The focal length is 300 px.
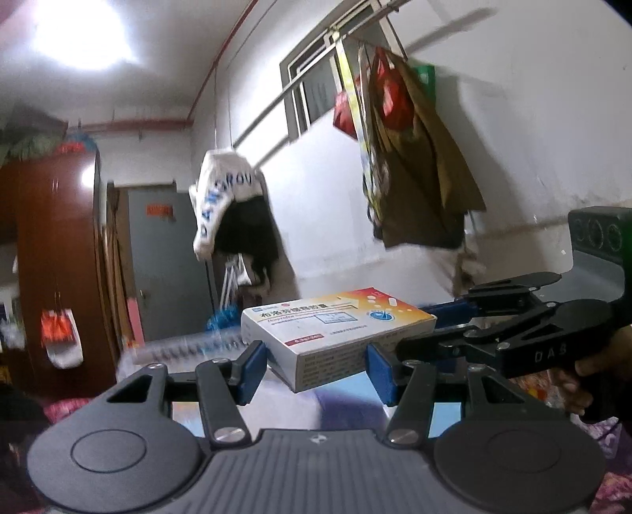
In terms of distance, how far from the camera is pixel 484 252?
2.436ft

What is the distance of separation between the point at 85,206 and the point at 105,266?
2.006 feet

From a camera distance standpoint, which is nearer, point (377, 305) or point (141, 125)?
point (377, 305)

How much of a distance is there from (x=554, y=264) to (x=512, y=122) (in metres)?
0.405

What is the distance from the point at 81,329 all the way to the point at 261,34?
2.624 metres

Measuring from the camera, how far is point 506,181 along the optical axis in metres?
0.655

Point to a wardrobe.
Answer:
[55,245]

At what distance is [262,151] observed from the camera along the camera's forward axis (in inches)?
64.53

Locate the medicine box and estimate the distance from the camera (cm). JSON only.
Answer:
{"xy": [336, 332], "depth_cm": 15.2}

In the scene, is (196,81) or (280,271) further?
(196,81)

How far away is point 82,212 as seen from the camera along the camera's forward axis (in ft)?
5.998

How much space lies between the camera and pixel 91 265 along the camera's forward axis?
187.2 centimetres

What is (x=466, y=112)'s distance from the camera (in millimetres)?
697

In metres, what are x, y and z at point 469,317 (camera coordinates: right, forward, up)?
(0.125, 0.218, -0.029)

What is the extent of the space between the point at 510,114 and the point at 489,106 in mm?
71

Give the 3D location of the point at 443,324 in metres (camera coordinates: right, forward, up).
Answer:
(0.102, 0.221, -0.034)

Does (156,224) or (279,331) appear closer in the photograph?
(279,331)

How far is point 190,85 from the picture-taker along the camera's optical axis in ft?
7.785

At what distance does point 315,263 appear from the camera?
137.0 cm
